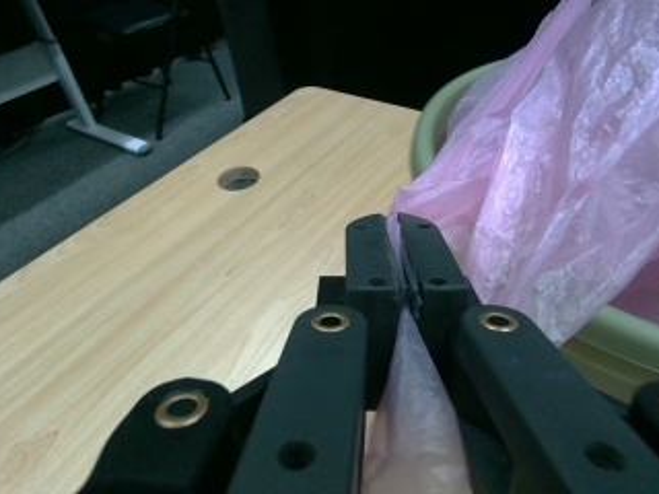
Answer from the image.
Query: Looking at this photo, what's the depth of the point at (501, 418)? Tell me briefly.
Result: Its depth is about 6.0 cm.
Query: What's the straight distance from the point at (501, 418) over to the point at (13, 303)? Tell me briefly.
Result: Somewhere around 46.7 cm.
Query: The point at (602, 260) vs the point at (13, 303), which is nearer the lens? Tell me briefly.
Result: The point at (602, 260), I think.
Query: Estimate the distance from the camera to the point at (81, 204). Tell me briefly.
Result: I'd say 164.1 cm.
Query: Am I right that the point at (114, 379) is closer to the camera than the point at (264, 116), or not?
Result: Yes.
